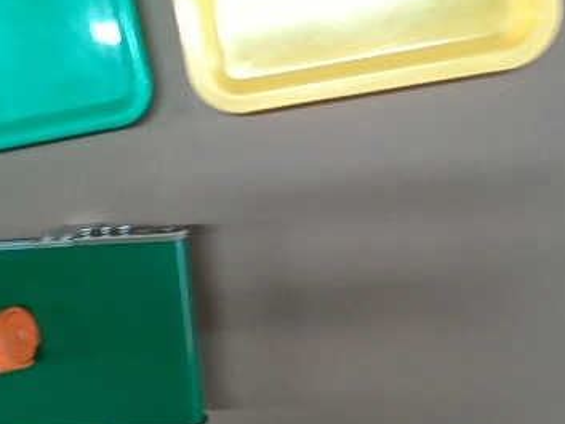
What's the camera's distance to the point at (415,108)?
18.7 inches.
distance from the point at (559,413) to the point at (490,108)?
10.4 inches.
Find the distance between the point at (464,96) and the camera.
18.5 inches.
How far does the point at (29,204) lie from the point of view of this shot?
20.4 inches.
